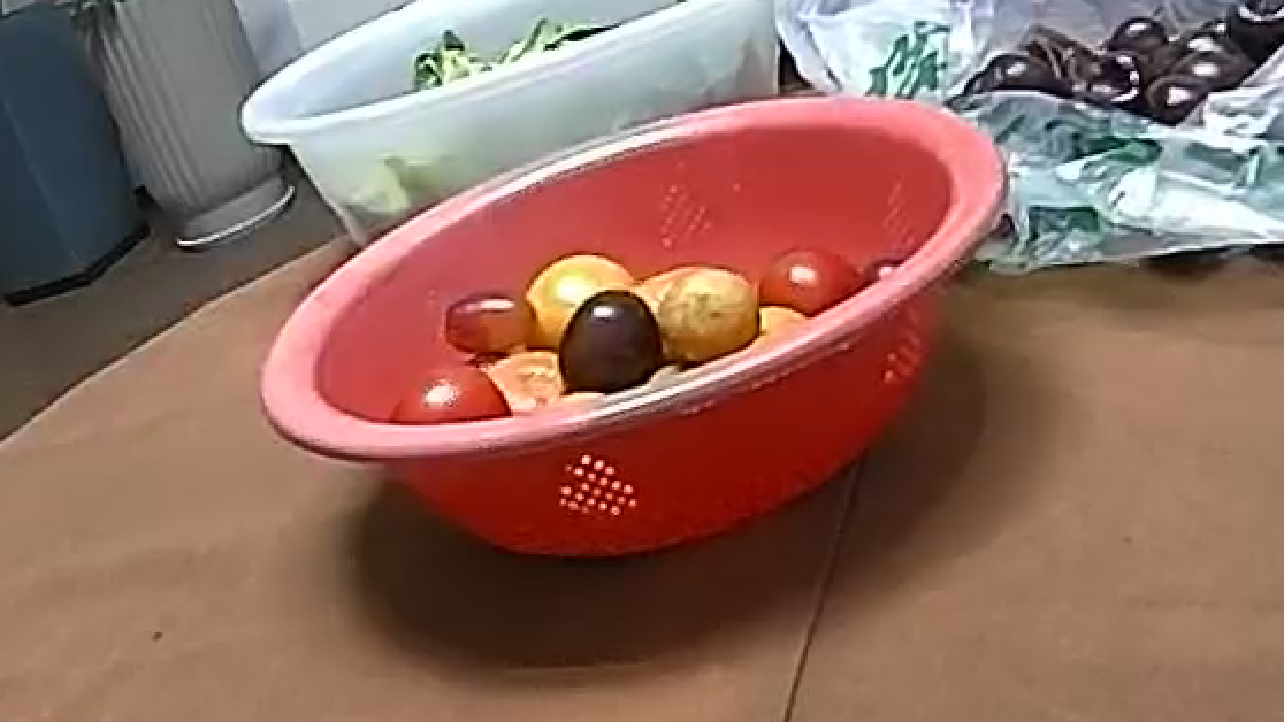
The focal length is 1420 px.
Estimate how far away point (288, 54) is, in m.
2.40
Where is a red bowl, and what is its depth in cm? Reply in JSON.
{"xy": [829, 171], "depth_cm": 40.5}
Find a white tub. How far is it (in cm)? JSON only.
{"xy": [675, 47], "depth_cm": 46.3}
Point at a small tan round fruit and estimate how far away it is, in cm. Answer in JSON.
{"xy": [700, 306], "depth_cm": 33.7}
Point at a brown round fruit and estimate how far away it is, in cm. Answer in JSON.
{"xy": [484, 327], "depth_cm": 38.8}
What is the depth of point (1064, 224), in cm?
37.6
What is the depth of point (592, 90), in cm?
45.4
